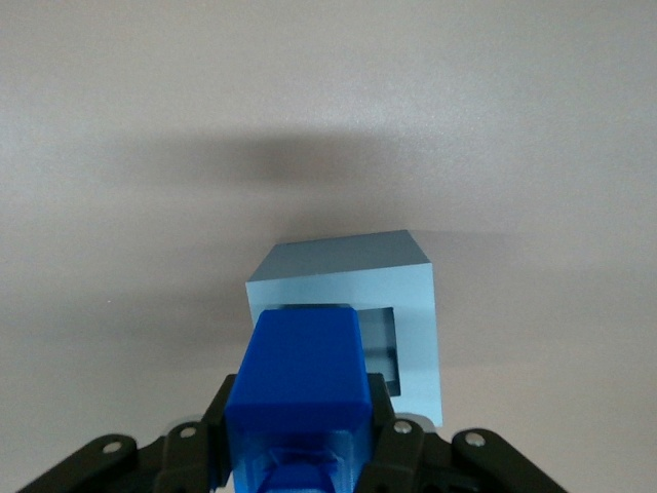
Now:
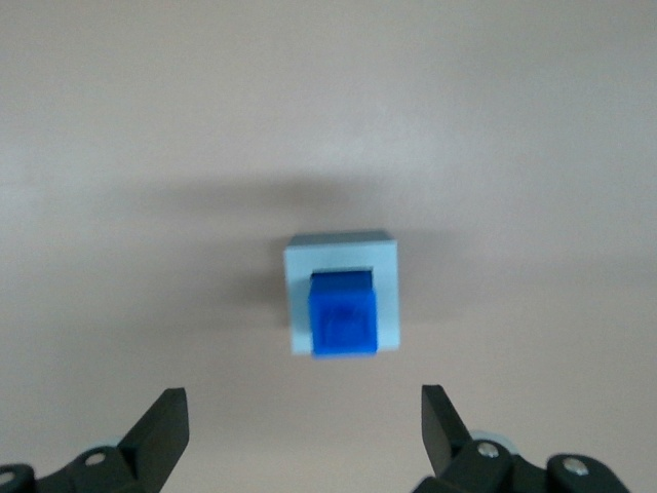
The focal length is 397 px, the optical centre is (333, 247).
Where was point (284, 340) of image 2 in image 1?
hidden
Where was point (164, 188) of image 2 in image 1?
[80, 182]
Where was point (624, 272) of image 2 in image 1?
out of view
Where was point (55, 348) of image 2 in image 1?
out of view
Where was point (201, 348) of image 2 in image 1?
[142, 405]
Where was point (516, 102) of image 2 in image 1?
[625, 59]
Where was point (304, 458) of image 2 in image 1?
out of view
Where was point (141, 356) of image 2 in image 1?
[60, 412]
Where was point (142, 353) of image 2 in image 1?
[61, 409]
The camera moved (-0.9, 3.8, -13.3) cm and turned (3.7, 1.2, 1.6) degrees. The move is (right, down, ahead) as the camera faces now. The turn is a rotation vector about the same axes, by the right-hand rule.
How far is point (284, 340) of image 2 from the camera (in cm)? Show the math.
In image 1: hidden, so can't triangulate
Estimated depth ≈ 42.6 cm
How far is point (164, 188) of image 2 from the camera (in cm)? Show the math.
In image 1: (80, 182)
Lens distortion: small
Corrected for the turn = (80, 182) rotated by (-3.7, -1.2, -1.6) degrees = (69, 215)
Disparity in x = 69 - 164 = -95 px
Pixels from centre = 69 - 333 = -264 px
Depth = (focal length × move right - pixels from centre × move ahead) / disparity = (397 × (-0.9) - (-264) × (-13.3)) / (-95) = (-357.3 - 3511.2) / (-95) = -3868.5 / (-95) = 40.7 cm
